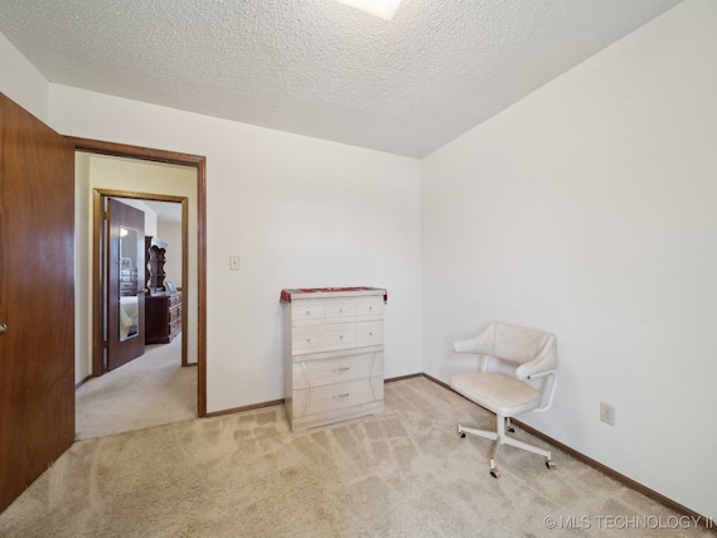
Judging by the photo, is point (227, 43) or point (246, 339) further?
point (246, 339)

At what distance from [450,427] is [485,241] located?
159 centimetres

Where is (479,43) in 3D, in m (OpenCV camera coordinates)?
(0.71, -1.32, 1.61)

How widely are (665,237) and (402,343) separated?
2.35 meters

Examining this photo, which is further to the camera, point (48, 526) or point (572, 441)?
point (572, 441)

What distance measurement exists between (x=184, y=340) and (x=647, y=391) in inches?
177

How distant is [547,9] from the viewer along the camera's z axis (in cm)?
139

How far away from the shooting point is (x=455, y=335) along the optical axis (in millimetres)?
2796

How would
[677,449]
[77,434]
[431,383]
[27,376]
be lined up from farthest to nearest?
1. [431,383]
2. [77,434]
3. [27,376]
4. [677,449]

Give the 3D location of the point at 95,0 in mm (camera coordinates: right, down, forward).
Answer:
(-1288, -1320, 1438)

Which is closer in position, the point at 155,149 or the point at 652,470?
the point at 652,470

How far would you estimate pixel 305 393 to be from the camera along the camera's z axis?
221cm

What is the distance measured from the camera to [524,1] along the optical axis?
1.35m

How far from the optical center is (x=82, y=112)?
2167mm

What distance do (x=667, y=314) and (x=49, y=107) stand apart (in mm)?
4157

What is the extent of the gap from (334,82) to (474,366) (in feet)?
8.64

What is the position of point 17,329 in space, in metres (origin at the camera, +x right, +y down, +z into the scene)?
(-1.83, 0.33, 1.59)

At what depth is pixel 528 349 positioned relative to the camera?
1.94 m

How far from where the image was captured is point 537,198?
2.04 m

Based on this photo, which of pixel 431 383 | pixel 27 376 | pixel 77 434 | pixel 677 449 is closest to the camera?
pixel 677 449

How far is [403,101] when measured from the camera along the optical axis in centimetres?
220

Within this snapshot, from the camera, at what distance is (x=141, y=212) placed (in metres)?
4.41

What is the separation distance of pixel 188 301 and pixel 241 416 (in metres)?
1.93
